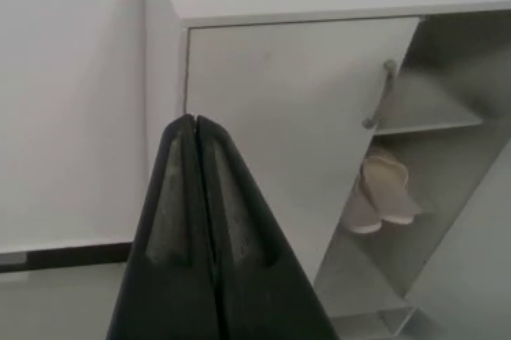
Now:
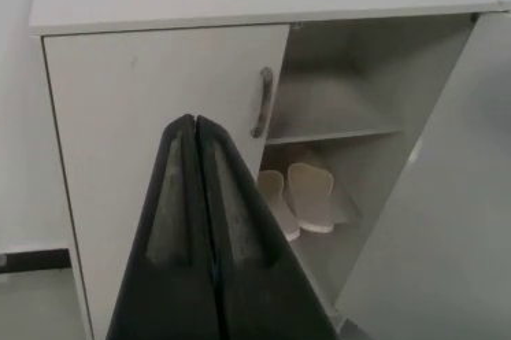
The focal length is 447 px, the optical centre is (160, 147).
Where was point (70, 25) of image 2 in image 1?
[215, 17]
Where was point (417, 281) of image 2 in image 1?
[501, 271]
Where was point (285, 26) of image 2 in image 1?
[414, 19]
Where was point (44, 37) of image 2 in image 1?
[191, 29]
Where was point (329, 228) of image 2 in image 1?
[409, 219]
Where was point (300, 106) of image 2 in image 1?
[389, 99]
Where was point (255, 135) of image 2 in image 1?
[367, 125]
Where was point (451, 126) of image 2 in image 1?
out of view
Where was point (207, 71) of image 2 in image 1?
[333, 64]
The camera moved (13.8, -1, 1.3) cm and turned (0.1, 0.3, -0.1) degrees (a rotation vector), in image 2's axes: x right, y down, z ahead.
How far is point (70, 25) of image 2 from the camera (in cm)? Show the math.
In image 1: (215, 17)
Lens distortion: small
With the camera's turn undone = (215, 17) rotated by (-0.1, -0.3, 0.1) degrees = (213, 18)
Shift in x = 213 − 70 = 143 px
Pixels from centre = 213 − 160 = 53 px
Depth = (focal length × move right − pixels from centre × move ahead) ÷ shift = (447 × 13.8 − 53 × 1.3) ÷ 143 = (6168.6 − 68.9) ÷ 143 = 6099.7 ÷ 143 = 42.7 cm
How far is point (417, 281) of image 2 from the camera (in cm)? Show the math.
In image 1: (501, 271)
Lens distortion: too large to triangulate
Estimated depth ≈ 69.4 cm
